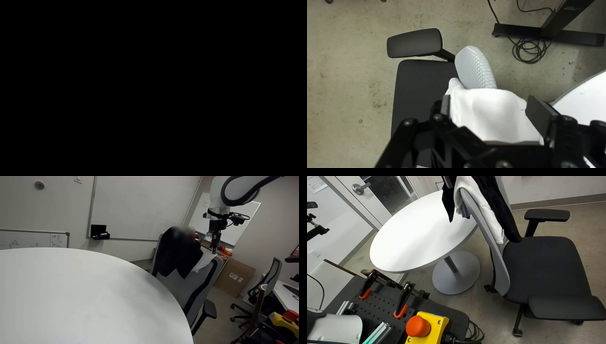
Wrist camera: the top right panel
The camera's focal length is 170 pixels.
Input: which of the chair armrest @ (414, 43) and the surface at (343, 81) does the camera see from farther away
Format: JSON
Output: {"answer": "surface at (343, 81)"}
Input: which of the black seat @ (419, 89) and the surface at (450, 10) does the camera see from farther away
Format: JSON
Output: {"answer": "surface at (450, 10)"}
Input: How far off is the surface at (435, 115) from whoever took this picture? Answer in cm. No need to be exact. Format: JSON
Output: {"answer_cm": 12}
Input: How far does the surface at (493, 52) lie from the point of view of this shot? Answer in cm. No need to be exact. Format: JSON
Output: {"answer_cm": 121}
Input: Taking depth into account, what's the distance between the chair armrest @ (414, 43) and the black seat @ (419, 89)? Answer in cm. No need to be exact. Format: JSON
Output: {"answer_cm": 25}
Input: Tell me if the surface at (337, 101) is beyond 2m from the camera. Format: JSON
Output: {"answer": false}
